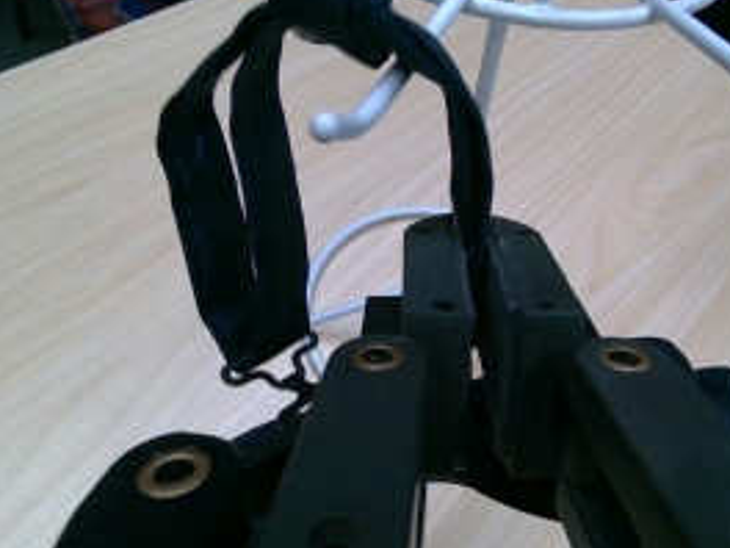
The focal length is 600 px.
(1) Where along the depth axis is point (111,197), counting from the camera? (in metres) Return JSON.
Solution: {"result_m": 0.345}
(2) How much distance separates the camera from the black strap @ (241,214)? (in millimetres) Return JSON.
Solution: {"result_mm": 124}
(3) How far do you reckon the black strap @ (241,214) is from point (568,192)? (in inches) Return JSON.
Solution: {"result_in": 11.2}
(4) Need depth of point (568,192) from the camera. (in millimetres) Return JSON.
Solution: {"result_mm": 362}
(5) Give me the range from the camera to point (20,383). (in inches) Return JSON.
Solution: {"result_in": 11.2}
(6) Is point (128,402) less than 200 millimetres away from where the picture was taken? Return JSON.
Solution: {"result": false}
